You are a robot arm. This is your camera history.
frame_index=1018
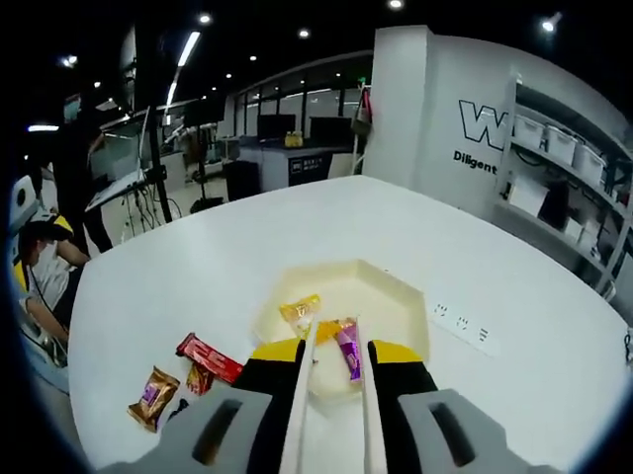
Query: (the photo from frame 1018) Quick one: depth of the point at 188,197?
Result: about 278.3 cm
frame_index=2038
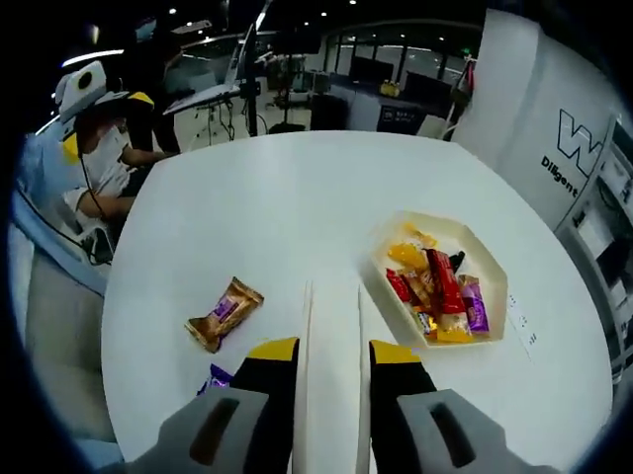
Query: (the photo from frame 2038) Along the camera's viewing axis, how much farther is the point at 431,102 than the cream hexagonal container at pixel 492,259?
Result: about 173.1 cm
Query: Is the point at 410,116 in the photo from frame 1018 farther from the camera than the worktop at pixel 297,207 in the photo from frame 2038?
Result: yes
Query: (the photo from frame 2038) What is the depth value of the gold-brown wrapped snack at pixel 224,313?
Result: about 17.5 cm
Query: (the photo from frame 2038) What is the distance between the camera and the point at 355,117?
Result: about 205.5 cm
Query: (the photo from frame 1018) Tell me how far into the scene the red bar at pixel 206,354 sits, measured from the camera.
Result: about 17.4 cm
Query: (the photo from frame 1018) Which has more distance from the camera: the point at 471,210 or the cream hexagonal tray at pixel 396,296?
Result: the point at 471,210
